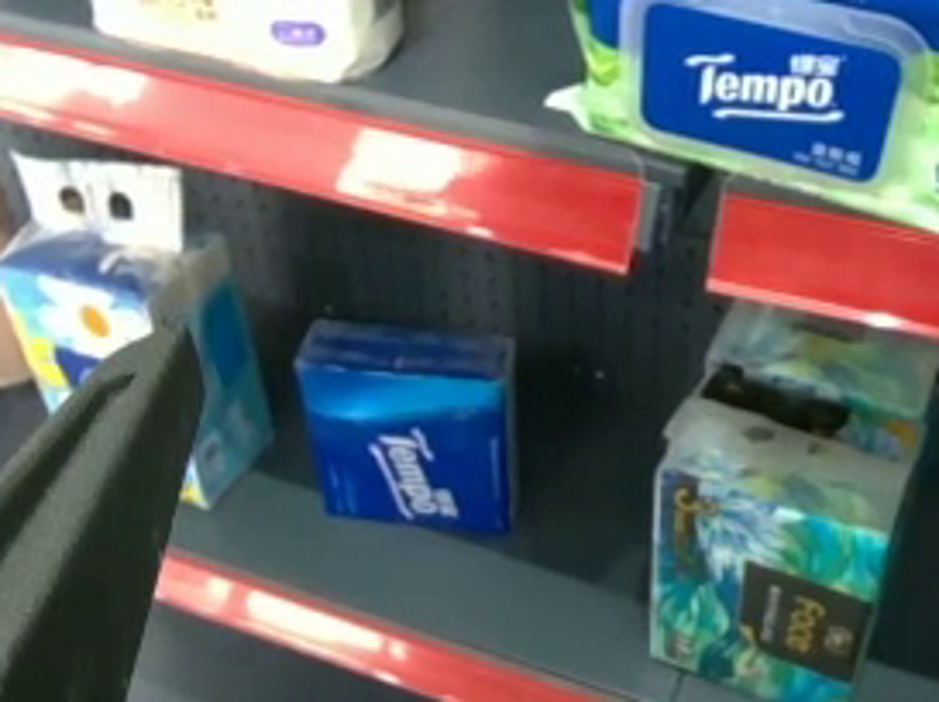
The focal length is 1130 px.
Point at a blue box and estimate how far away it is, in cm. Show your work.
Location: (404, 424)
Endpoints: (304, 428), (510, 428)
Apparent size = 510 - 304 = 206 px
True size ≈ 15.5 cm
Distance from the camera = focal length × true size / apparent size = 1130 × 15.5 / 206 = 85.0 cm
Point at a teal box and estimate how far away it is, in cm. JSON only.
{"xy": [782, 531], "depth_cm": 62.3}
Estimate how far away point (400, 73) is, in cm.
51.5
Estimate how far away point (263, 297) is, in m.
1.110
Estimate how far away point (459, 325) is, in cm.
102.1
